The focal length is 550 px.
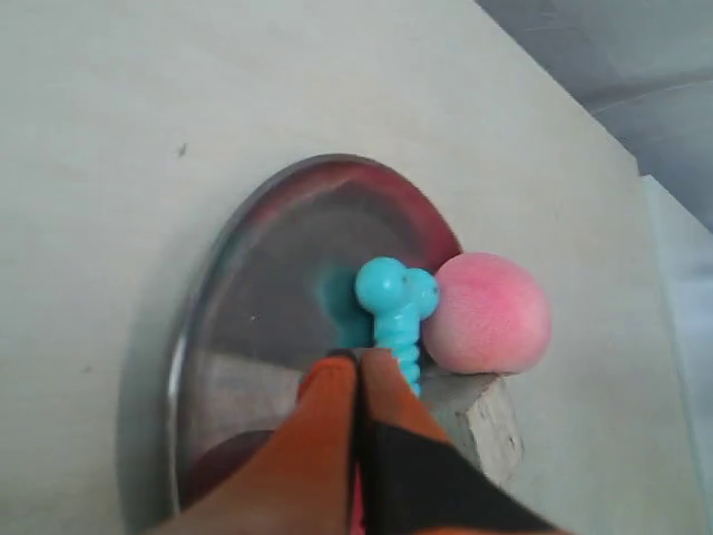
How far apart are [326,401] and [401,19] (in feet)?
1.223

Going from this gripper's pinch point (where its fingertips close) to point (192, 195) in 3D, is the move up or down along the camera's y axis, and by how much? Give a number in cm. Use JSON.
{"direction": "up", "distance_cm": 5.2}

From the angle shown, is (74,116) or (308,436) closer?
(308,436)

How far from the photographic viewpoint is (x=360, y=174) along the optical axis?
313 mm

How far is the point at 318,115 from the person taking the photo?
31.1 centimetres

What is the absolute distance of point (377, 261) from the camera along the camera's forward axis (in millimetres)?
309

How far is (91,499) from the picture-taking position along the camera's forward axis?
0.601 ft

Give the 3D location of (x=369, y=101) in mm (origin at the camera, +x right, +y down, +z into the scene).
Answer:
(10, -91, 354)

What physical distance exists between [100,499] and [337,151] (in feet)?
0.679

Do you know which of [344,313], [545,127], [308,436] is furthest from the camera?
[545,127]

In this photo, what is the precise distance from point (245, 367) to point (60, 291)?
83 mm

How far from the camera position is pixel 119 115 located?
21.4 cm

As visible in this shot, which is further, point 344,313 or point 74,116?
point 344,313

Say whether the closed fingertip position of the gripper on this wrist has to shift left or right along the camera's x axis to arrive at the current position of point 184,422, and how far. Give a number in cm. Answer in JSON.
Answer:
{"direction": "left", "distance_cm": 6.5}

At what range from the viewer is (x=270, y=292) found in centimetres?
25.7

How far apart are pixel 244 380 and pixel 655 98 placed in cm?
93.3

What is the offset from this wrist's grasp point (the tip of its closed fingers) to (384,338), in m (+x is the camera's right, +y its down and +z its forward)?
(0.015, 0.020, 0.178)

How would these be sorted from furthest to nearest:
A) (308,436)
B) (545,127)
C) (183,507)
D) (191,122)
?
(545,127) > (191,122) > (183,507) > (308,436)

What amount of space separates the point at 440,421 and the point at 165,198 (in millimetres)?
176

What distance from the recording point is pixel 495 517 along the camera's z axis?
0.062 meters

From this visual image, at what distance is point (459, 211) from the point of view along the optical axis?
42.9cm

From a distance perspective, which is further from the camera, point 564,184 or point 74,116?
point 564,184

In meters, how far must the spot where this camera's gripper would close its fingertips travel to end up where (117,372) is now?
0.117

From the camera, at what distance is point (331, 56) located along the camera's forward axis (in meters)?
0.330

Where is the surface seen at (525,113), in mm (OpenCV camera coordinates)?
(182, -139, 589)

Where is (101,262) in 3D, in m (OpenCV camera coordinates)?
(-0.091, 0.007, 0.199)

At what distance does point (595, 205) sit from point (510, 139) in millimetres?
258
